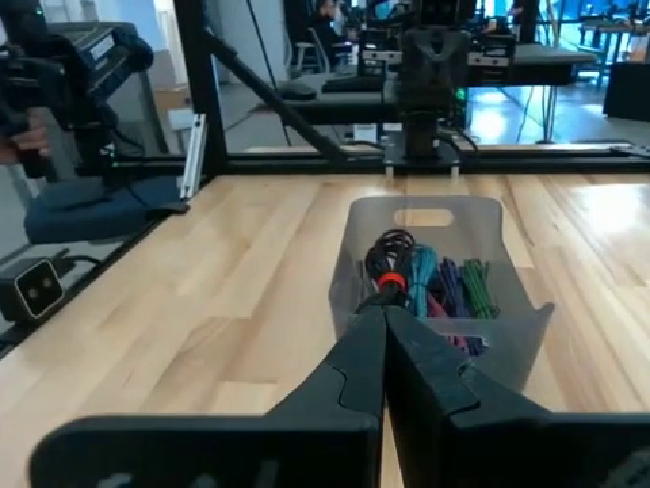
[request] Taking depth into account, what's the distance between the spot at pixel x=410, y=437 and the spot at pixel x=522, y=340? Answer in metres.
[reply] 0.193 meters
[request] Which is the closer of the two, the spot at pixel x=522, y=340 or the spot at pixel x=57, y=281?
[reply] the spot at pixel x=522, y=340
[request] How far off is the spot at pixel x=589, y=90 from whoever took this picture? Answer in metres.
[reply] 5.450 meters
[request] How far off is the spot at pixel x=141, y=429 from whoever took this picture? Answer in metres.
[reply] 0.035 meters
